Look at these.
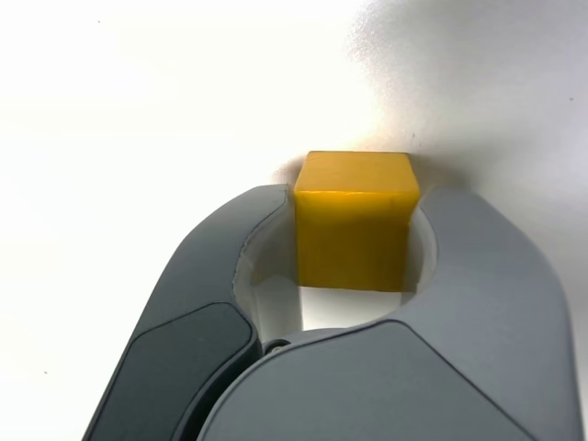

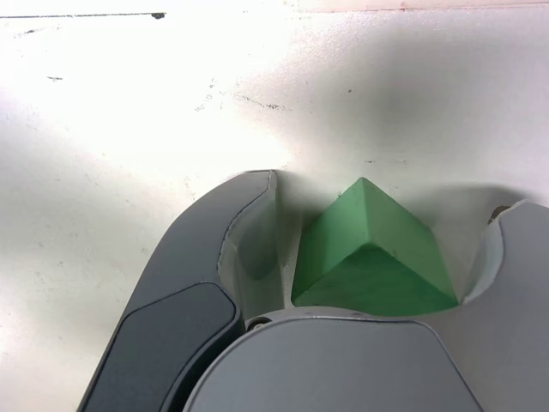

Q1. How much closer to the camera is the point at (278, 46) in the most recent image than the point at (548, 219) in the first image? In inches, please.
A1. 1.5 inches

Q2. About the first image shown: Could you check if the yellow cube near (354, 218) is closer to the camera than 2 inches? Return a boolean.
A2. false

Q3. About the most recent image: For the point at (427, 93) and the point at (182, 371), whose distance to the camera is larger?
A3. the point at (427, 93)

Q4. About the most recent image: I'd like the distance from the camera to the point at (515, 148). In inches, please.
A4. about 4.5 inches

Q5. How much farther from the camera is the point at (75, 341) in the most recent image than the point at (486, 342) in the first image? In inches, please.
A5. 7.1 inches

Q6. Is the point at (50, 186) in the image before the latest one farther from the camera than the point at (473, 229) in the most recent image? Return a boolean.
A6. true

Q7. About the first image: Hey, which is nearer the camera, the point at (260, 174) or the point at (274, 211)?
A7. the point at (274, 211)

